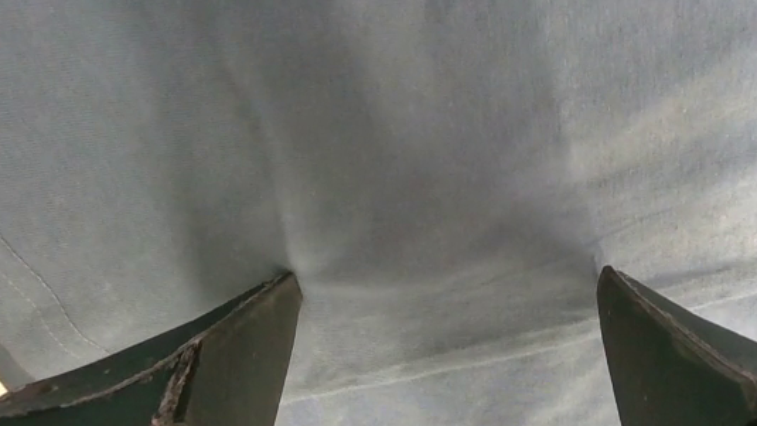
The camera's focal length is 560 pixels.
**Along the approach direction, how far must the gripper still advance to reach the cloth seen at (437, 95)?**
~0.025 meters

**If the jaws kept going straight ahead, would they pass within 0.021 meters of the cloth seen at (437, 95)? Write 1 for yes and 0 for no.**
0

